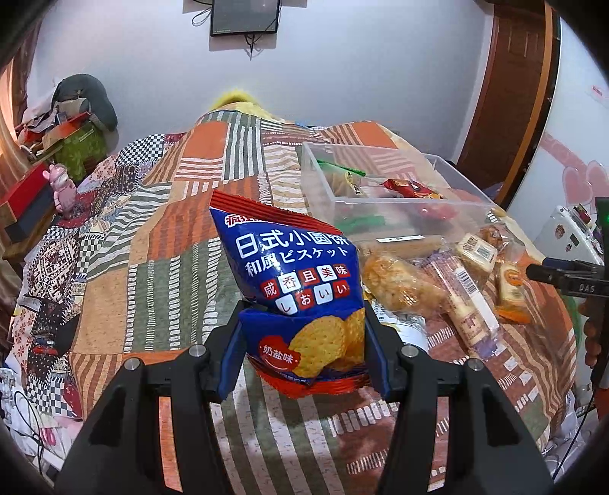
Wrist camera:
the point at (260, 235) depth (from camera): 9.6 centimeters
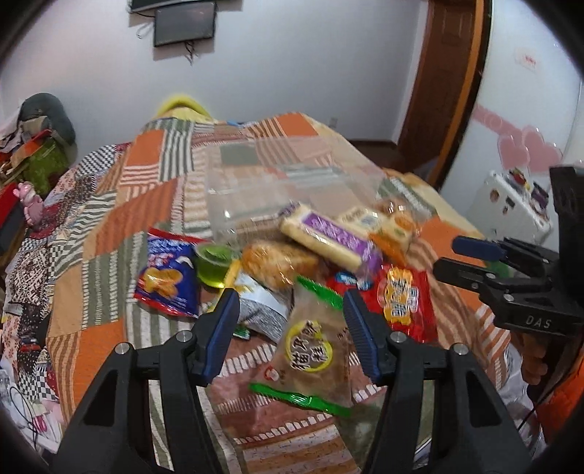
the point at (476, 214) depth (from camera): 72.9 centimeters
